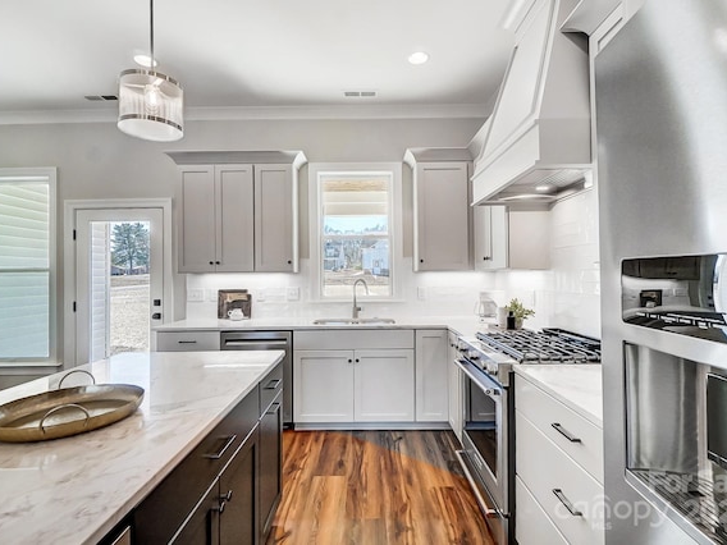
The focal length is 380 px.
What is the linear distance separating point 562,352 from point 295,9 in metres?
2.55

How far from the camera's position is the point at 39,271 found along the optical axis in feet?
13.0

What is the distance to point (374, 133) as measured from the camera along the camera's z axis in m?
3.87

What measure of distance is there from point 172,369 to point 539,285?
2458mm

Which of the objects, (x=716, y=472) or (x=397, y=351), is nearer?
(x=716, y=472)

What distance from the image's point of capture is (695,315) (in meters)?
0.64

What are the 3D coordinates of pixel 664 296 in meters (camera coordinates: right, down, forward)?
(0.57, 0.04, 0.71)

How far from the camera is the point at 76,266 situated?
154 inches

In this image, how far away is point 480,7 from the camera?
7.83 ft

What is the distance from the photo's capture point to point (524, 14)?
2423 millimetres

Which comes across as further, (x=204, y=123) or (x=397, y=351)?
(x=204, y=123)

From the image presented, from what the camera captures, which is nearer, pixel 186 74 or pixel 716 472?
pixel 716 472

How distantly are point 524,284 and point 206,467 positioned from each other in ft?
9.00

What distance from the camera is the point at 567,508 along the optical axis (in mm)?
1291

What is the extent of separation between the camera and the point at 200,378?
1.58 meters

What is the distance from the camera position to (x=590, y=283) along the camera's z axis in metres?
2.13

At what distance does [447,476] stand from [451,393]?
0.69 m

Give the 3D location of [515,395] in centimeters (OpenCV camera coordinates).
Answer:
(70, 57, 175)

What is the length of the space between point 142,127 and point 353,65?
1.80 m

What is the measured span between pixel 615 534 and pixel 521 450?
0.86 metres

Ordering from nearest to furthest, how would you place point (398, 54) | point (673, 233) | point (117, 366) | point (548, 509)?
1. point (673, 233)
2. point (548, 509)
3. point (117, 366)
4. point (398, 54)

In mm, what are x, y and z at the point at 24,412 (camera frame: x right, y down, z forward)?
(-986, 409, 1134)

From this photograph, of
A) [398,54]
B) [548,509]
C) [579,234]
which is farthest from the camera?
[398,54]
